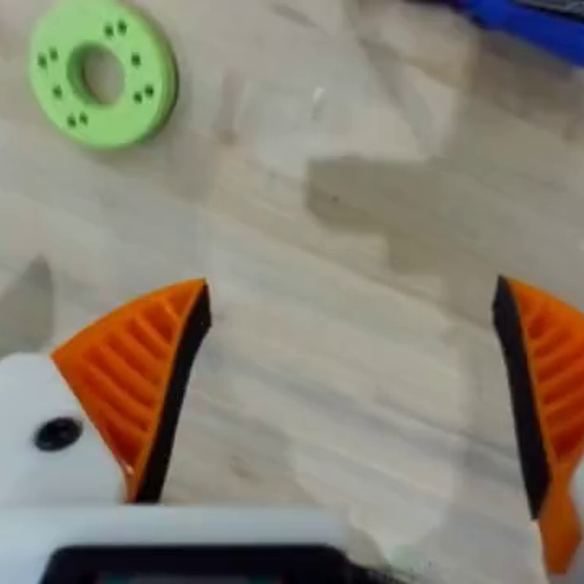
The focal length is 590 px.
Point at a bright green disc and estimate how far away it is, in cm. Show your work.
Position in the image: (85, 25)
Endpoints: (30, 73), (176, 73)
Apparent size = 176 - 30 = 146 px
Actual size: about 9.1 cm
Depth = focal length * actual size / apparent size = 590 * 9.1 / 146 = 36.8 cm
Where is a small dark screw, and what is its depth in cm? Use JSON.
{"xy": [70, 430], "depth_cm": 14.2}
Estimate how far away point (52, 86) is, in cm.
37.1
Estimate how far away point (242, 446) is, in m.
0.474
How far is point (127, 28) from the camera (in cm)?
35.8
